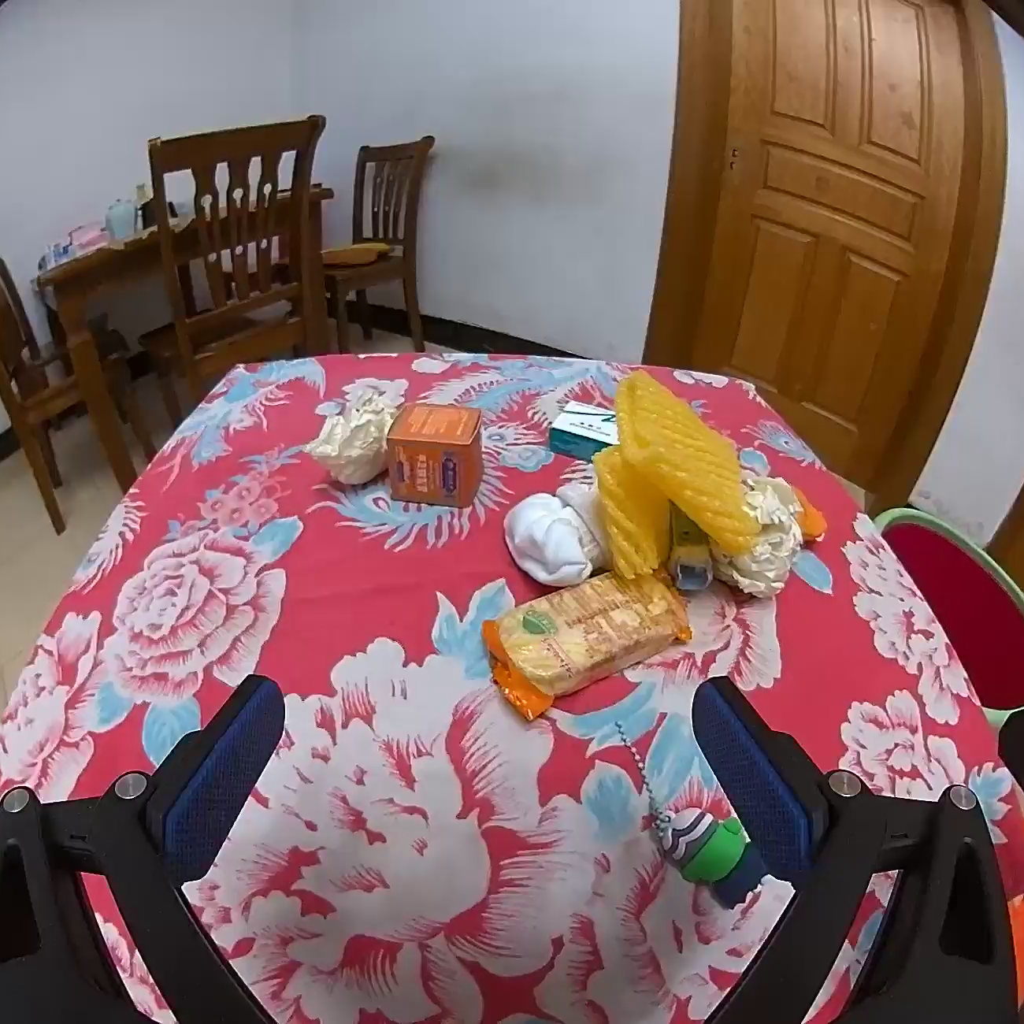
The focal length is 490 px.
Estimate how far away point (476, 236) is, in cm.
156.7
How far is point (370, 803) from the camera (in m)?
0.158
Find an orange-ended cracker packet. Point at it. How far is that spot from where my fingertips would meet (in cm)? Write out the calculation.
Where the fingertips would meet: pixel (491, 666), depth ≈ 13.1 cm
Orange-ended cracker packet: pixel (583, 631), depth ≈ 19.6 cm
Ahead = object depth - fingertip depth = 19.6 - 13.1 = 6.5 cm
Right of the fingertips ≈ 3.8 cm
Down from the fingertips ≈ 0.3 cm
Straight-line distance = √(ahead² + right² + down²) = √(6.5² + 3.8² + 0.3²) = 7.5 cm
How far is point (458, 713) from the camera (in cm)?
19.0
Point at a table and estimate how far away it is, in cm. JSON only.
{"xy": [378, 599], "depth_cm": 23.3}
